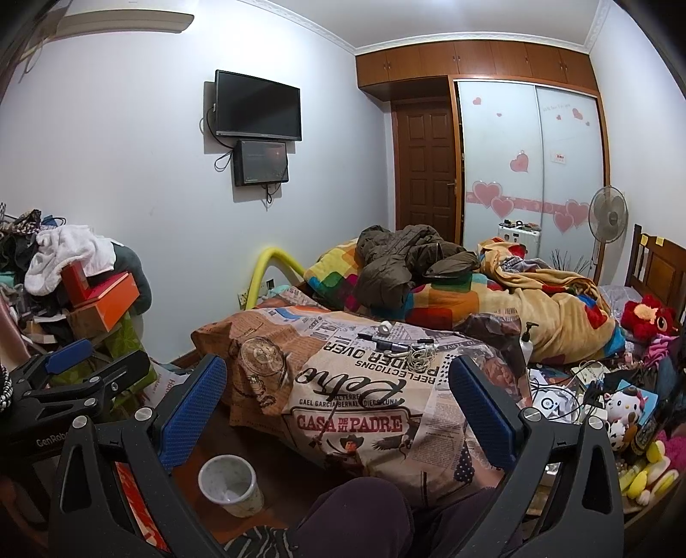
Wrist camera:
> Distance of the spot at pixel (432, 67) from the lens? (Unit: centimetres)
178.2
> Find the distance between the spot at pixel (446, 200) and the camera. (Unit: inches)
111.0
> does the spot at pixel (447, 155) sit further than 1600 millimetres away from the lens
Yes
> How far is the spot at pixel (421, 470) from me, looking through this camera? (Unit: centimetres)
42.6
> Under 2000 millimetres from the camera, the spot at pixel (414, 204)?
No
